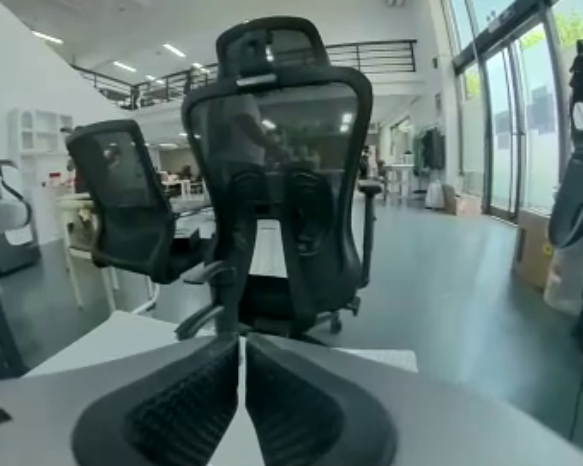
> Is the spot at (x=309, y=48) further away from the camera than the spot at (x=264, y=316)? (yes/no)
no
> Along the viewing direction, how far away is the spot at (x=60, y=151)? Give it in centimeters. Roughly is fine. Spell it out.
two hundred eighty-four centimetres
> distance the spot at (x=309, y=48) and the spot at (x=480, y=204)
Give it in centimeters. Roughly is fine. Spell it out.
four hundred forty-nine centimetres
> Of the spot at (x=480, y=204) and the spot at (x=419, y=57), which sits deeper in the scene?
the spot at (x=419, y=57)
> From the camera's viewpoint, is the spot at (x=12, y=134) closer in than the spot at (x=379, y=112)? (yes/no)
yes
